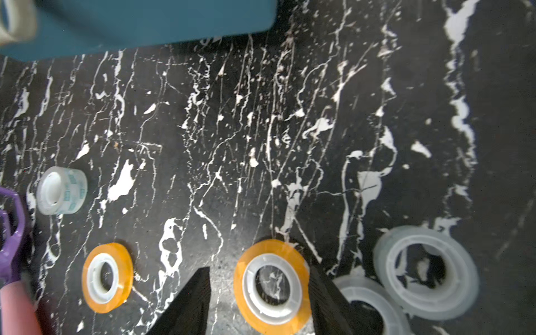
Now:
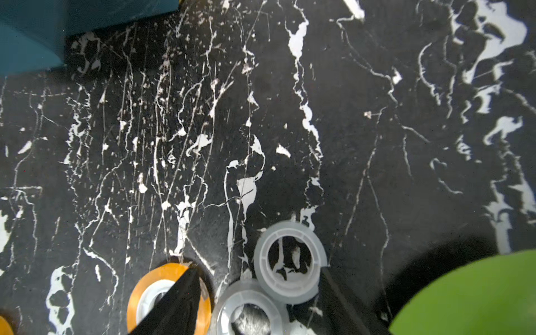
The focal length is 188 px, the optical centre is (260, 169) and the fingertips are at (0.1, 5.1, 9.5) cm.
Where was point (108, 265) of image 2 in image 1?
[214, 226]
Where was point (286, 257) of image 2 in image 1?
[409, 265]
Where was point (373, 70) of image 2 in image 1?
out of view
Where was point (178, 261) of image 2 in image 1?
[283, 239]
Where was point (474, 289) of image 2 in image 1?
out of view
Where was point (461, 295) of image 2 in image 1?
out of view
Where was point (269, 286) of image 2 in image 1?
[395, 291]
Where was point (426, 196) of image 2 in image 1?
out of view
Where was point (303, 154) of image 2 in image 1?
[447, 157]
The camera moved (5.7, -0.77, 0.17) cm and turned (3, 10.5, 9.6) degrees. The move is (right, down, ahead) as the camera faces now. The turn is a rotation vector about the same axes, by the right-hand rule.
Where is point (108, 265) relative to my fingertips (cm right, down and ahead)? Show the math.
In image 1: (214, 226)
Lens distortion: small
Without the rotation = (214, 226) rotated by (-3, -10.5, -9.6) degrees = (186, 251)
Parallax in x = 186 − 108 = 78 px
Pixels from centre = 186 − 260 = -74 px
Depth = (focal length × move right − pixels from centre × move ahead) / parallax = (188 × 5.7 − (-74) × 0.17) / 78 = (1071.6 − (-12.58)) / 78 = 1084.18 / 78 = 13.9 cm
Right of the camera ≈ -11.3 cm
Down from the camera ≈ 6.6 cm
Offset = (right, down, depth) − fingertips = (-11.3, 6.6, 13.9) − (0.1, 5.1, 9.5) = (-11.4, 1.5, 4.4) cm
Is that point where the fingertips would close? no
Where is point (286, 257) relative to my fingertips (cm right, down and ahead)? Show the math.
In image 1: (409, 265)
Lens distortion: small
Without the rotation = (409, 265) rotated by (-3, -10.5, -9.6) degrees = (375, 244)
Parallax in x = 375 − 286 = 89 px
Pixels from centre = 375 − 260 = 115 px
Depth = (focal length × move right − pixels from centre × move ahead) / parallax = (188 × 5.7 − 115 × 0.17) / 89 = (1071.6 − 19.55) / 89 = 1052.05 / 89 = 11.8 cm
Right of the camera ≈ 1.7 cm
Down from the camera ≈ 5.1 cm
Offset = (right, down, depth) − fingertips = (1.7, 5.1, 11.8) − (0.1, 5.1, 9.5) = (1.6, 0.0, 2.3) cm
Is that point where the fingertips would close? no
